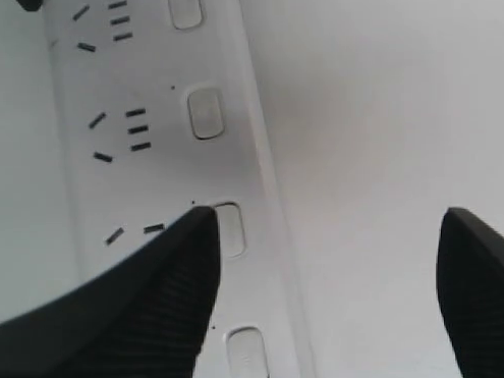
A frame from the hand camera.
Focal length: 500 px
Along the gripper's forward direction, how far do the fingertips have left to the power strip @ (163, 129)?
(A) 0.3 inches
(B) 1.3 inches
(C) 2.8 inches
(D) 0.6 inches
(C)
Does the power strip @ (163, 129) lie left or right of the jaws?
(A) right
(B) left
(B)
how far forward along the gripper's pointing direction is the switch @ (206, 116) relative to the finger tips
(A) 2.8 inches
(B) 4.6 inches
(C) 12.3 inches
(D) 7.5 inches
(A)
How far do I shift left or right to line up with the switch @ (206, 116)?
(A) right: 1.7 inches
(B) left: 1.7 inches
(B)
